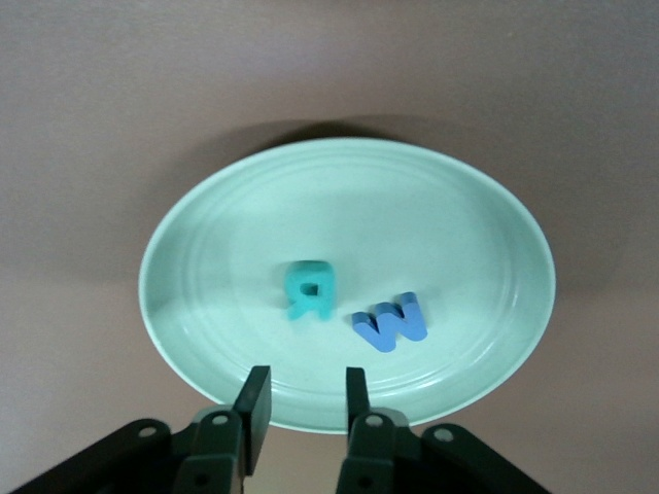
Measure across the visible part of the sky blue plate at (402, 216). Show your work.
Physical span ≈ 18.7 cm
Edge pixels: (142, 309), (551, 258)
Span in pixels = √((551 - 142)² + (309 - 258)²) = 412 px
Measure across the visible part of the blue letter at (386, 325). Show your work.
Physical span ≈ 3.5 cm
Edge pixels: (361, 335), (421, 313)
Span in pixels = √((421 - 361)² + (335 - 313)²) = 64 px
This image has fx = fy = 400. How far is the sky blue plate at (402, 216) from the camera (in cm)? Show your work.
Depth = focal length · physical span / span in pixels = 400 · 18.7 / 412 = 18.2 cm
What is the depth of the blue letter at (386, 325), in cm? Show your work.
Depth = focal length · physical span / span in pixels = 400 · 3.5 / 64 = 21.9 cm
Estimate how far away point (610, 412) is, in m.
0.294
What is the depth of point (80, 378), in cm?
26.4
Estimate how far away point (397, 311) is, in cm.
21.9
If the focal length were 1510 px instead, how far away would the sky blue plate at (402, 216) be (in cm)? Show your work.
Depth = focal length · physical span / span in pixels = 1510 · 18.7 / 412 = 68.5 cm
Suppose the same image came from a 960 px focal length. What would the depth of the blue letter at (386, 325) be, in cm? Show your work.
Depth = focal length · physical span / span in pixels = 960 · 3.5 / 64 = 52.5 cm
